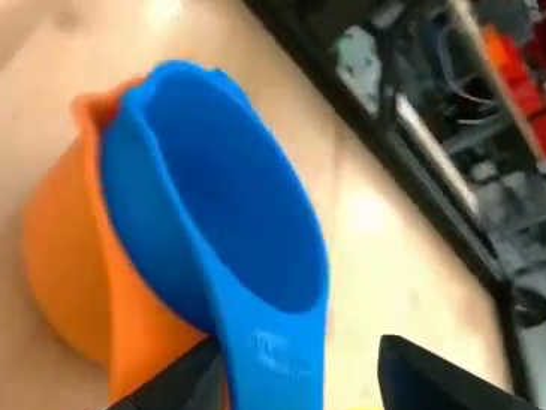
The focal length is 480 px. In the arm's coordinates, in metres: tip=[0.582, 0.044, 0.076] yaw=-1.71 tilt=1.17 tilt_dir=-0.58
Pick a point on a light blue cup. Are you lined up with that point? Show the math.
Light blue cup: at (207, 199)
Where the gripper would land if lowered vertically: (286, 360)
Error right in the picture ~ -0.002 m
Error up in the picture ~ 0.071 m
Picture right, in the arm's axes = (cos(yaw), sin(yaw)) = (cos(-1.71), sin(-1.71)) = (-0.139, -0.990)
Picture up, in the arm's axes = (-sin(yaw), cos(yaw)) = (0.990, -0.139)
Move = error right * picture right + error up * picture up = -0.002 * (-0.139, -0.990) + 0.071 * (0.990, -0.139) = (0.071, -0.008) m
Goal = tip + move = (0.582, 0.044) + (0.071, -0.008) = (0.653, 0.036) m
Length of the move = sqrt(0.071**2 + (-0.008)**2) = 0.071 m
Lined up (within 0.02 m)? 0.071 >= 0.02, so no
